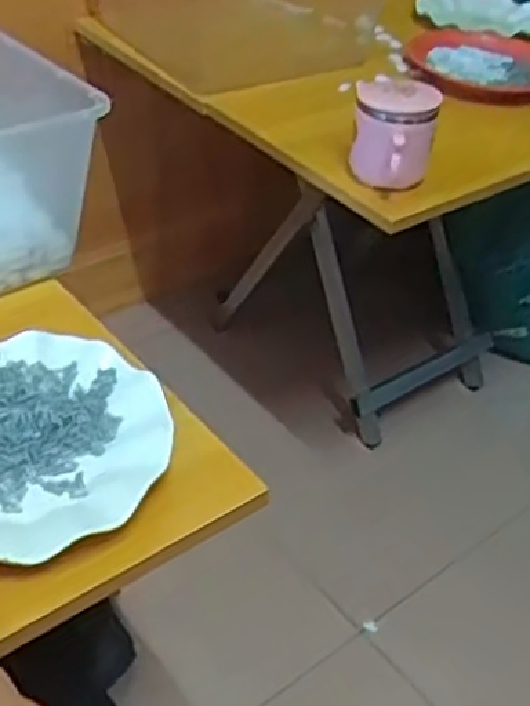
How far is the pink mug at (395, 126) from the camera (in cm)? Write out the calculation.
Opposite edges: (395, 78), (395, 190)
Physical size ≈ 10.7 cm
Apparent size = 190 - 78 = 112 px
Focal length ≈ 900 px
Depth = focal length * physical size / apparent size = 900 * 10.7 / 112 = 86.0 cm
